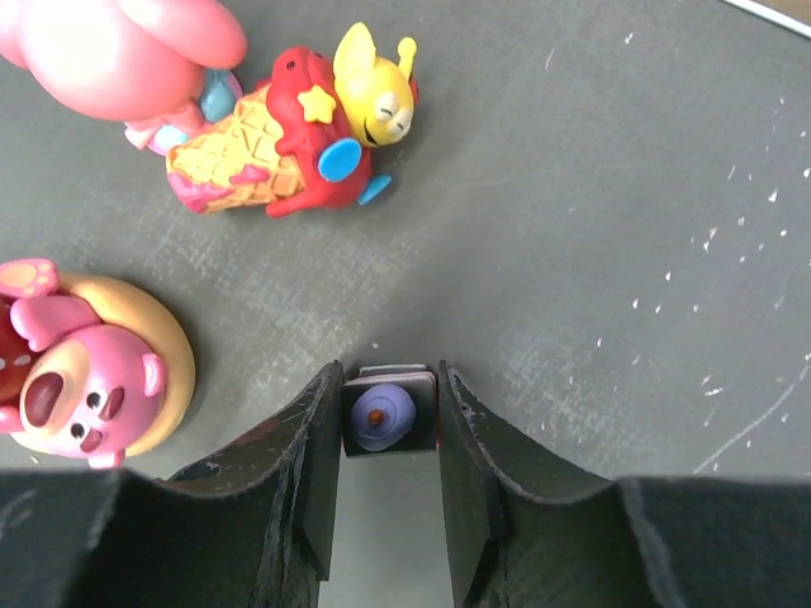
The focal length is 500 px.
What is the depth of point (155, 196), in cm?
15.9
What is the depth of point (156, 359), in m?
0.135
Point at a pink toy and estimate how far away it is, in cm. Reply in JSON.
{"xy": [145, 63], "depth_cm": 11.2}
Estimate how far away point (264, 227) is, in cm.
15.7
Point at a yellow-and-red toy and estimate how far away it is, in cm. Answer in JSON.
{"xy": [292, 151], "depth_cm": 11.9}
